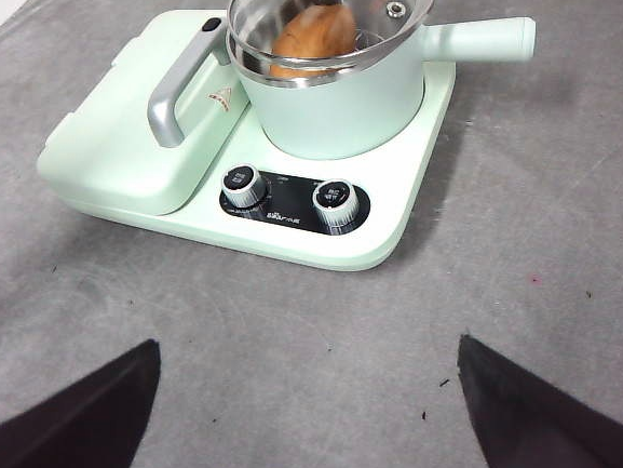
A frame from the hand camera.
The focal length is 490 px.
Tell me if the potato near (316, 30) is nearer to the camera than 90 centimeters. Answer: Yes.
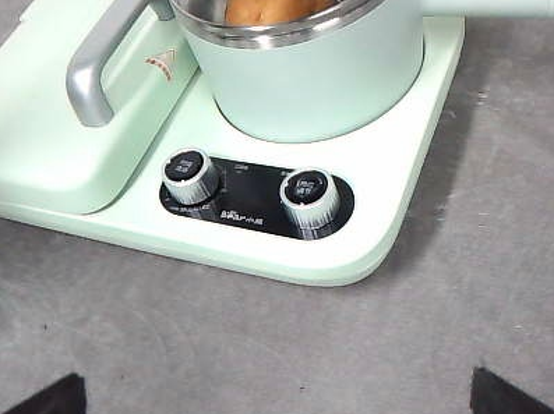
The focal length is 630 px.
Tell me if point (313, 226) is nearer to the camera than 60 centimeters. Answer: Yes.
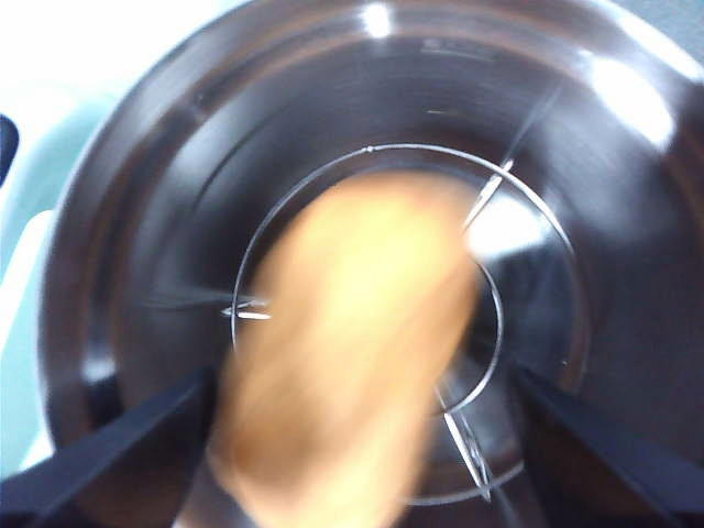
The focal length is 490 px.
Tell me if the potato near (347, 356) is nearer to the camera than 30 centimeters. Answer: Yes.
